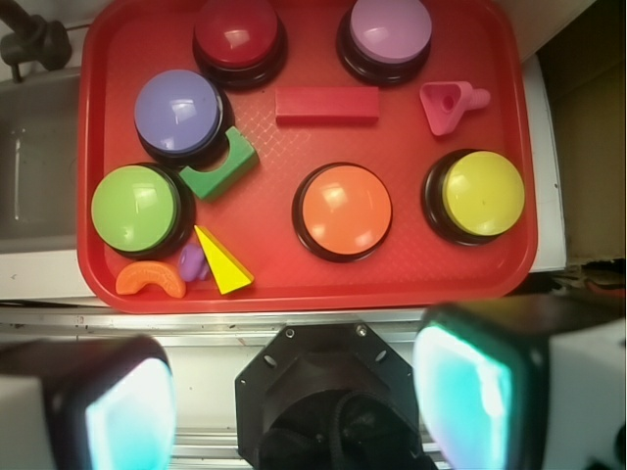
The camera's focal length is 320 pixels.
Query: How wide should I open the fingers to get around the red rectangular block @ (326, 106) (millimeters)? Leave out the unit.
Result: 32
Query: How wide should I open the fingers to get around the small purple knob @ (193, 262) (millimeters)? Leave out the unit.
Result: 23
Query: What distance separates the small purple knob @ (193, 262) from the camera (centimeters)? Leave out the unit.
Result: 26.8
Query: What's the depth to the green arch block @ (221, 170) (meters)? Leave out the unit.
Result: 0.267
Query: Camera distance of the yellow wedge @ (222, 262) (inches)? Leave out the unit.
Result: 10.3
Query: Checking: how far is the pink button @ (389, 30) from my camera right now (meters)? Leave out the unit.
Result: 0.268
